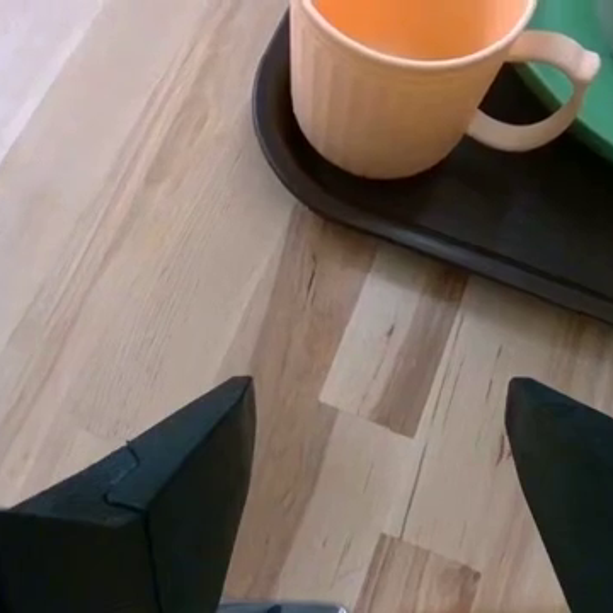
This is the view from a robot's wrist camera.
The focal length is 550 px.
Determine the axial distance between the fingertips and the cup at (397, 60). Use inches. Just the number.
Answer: 3.8
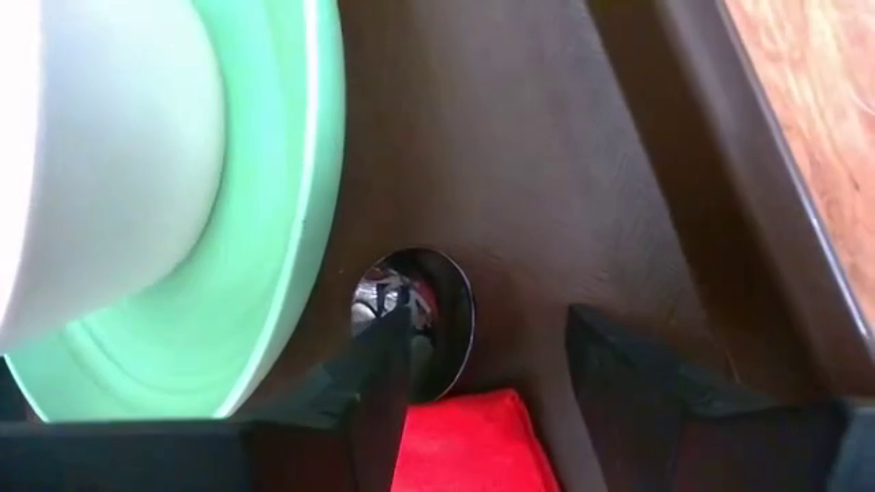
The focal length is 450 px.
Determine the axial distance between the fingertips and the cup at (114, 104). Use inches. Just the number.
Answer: 1.1
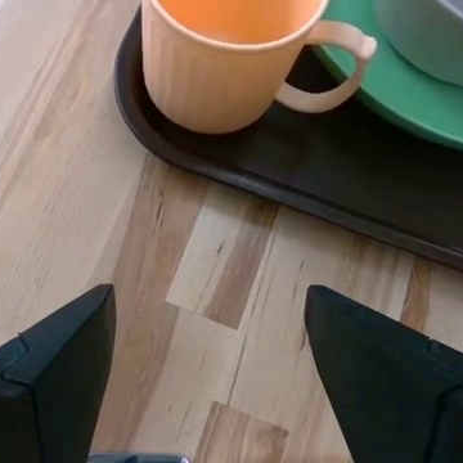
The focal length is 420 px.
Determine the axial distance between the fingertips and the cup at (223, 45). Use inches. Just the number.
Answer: 3.8
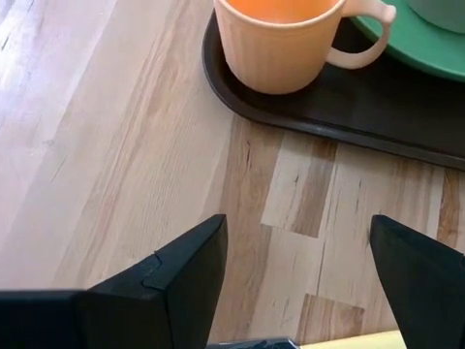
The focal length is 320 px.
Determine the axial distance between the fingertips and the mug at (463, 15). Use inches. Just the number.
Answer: 6.9
